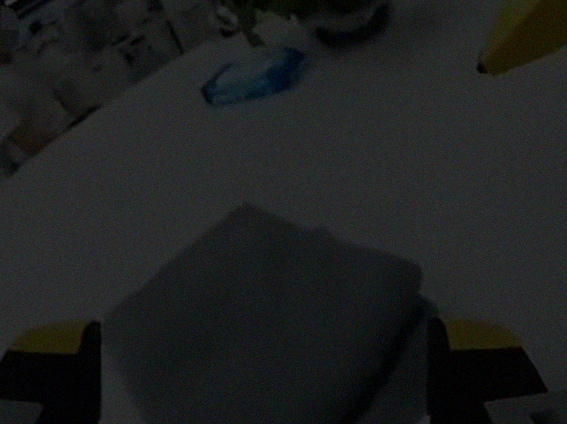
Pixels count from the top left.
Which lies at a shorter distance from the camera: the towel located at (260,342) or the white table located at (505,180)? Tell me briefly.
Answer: The towel is nearer the lens.
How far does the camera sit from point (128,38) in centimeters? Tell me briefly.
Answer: Close to 246.5 cm.
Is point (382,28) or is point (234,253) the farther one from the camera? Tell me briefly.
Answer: It's point (382,28).
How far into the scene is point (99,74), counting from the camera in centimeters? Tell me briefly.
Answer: Maybe 224.7 cm.
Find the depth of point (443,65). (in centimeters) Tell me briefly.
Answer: Approximately 44.2 cm.
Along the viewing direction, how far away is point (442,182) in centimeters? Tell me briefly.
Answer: Estimated at 29.5 cm.
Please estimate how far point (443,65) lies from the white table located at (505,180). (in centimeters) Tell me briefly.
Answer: That's roughly 24.8 cm.
